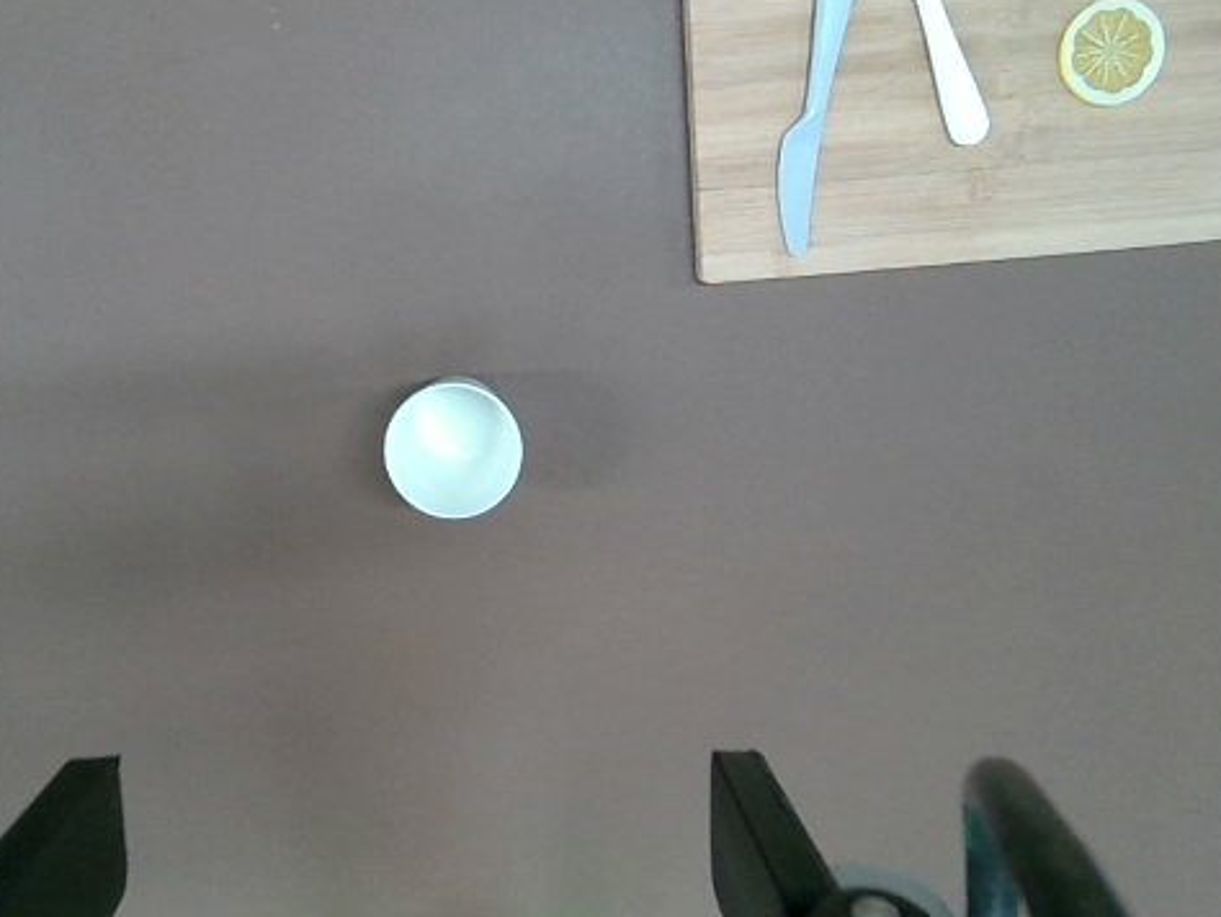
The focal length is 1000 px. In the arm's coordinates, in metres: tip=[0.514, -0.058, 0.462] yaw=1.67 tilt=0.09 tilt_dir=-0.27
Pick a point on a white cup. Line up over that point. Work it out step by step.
White cup: at (452, 439)
Where the gripper would land: (480, 355)
Gap right in the image ≈ -0.016 m
Gap up in the image ≈ -0.042 m
Image right, in the arm's axes = (cos(yaw), sin(yaw)) = (cos(1.67), sin(1.67)) = (-0.099, 0.995)
Image up, in the arm's axes = (-sin(yaw), cos(yaw)) = (-0.995, -0.099)
Move = gap right * image right + gap up * image up = -0.016 * (-0.099, 0.995) + (-0.042) * (-0.995, -0.099) = (0.043, -0.012) m
Goal = tip + move = (0.514, -0.058) + (0.043, -0.012) = (0.557, -0.070) m
Distance to move = sqrt(0.043^2 + (-0.012)^2) = 0.045 m
Lined up before the move (within 0.02 m)? 0.045 >= 0.02, so no
